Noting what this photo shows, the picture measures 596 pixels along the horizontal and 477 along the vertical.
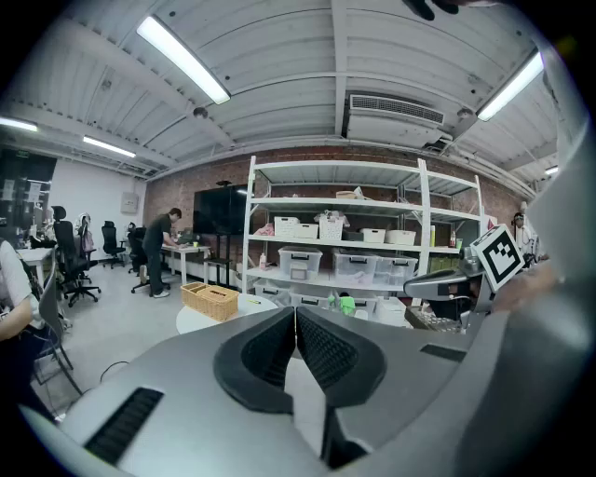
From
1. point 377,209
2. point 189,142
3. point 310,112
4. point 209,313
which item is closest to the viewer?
point 209,313

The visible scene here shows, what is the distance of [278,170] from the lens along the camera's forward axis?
66.11 inches

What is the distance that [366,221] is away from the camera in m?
1.911

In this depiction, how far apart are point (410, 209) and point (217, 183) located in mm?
2617

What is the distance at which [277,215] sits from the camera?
2.156 m

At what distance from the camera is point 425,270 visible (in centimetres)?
119.3

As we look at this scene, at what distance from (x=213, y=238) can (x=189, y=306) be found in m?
2.171

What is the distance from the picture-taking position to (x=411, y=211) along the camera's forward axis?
54.27 inches

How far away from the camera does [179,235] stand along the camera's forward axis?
98.02 inches

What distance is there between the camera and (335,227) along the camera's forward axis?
1.441 metres

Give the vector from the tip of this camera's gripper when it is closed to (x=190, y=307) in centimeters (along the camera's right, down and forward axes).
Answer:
(-55.5, 29.6, 46.7)

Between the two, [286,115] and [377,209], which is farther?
[286,115]

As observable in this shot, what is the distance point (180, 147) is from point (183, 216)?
1667 mm

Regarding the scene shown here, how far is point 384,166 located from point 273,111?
1823mm

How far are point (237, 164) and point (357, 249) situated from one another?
100.73 inches

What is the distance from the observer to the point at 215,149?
238.9 cm

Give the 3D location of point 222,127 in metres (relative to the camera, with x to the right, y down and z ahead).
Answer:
(-1.370, -2.062, 1.972)

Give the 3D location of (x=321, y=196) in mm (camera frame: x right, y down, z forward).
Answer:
(367, -660, 2038)

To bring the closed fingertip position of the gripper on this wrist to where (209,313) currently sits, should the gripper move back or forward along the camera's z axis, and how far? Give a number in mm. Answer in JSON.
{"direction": "forward", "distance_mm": 434}

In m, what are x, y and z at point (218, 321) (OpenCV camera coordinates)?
(-0.353, 0.368, 0.529)

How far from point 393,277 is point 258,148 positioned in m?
2.779

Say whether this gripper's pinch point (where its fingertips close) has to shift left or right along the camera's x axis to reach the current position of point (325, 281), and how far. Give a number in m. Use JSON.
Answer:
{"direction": "right", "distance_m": 0.281}

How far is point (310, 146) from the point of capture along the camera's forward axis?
6.850ft

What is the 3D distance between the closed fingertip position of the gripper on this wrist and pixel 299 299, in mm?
1374

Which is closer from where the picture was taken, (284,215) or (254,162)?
(254,162)

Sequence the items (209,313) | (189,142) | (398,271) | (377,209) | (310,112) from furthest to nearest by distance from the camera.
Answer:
1. (189,142)
2. (310,112)
3. (377,209)
4. (398,271)
5. (209,313)

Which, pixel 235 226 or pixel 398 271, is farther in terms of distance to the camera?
pixel 235 226
